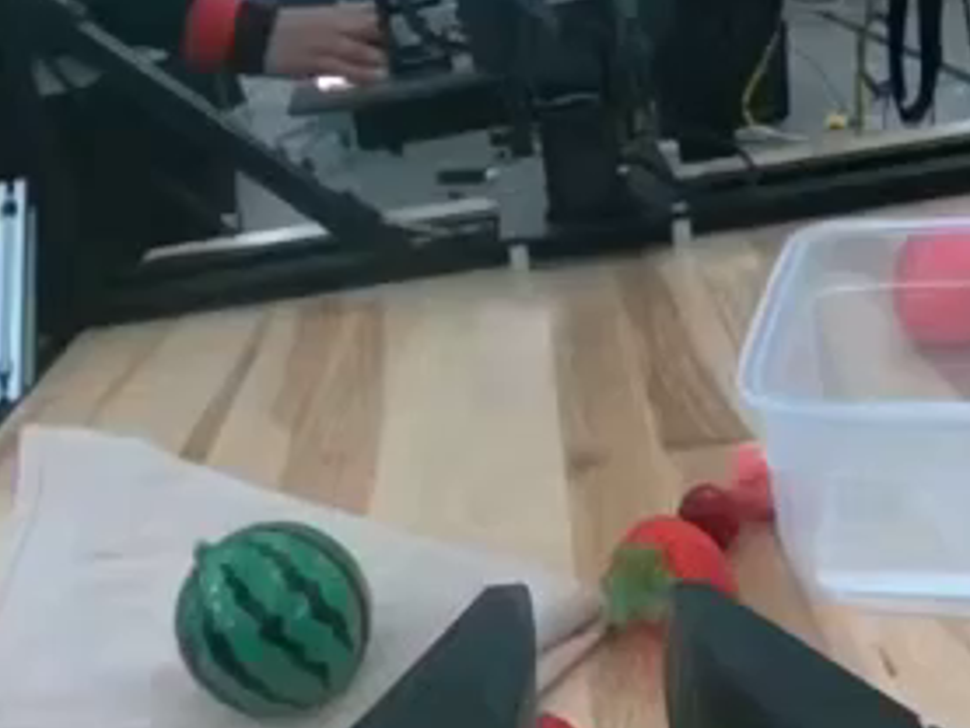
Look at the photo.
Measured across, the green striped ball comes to 0.060m.
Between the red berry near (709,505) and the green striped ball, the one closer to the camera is the green striped ball.
